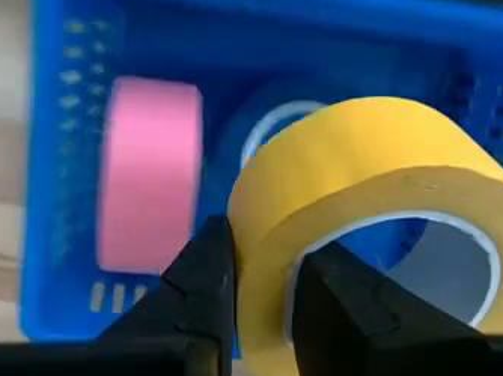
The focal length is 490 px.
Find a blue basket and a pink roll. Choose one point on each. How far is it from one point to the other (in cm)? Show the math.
Blue basket: pixel (65, 106), depth ≈ 13.0 cm
Pink roll: pixel (148, 173), depth ≈ 12.8 cm
Gap across the image ≈ 2.9 cm
Depth gap = 13.0 − 12.8 = 0.2 cm
Distance = √(gap across the image² + depth gap²) = √(2.9² + 0.2²) = 2.9 cm
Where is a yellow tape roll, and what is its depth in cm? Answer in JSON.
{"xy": [387, 181], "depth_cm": 7.8}
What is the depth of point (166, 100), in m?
0.134
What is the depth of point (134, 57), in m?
0.174
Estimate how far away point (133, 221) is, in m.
0.131
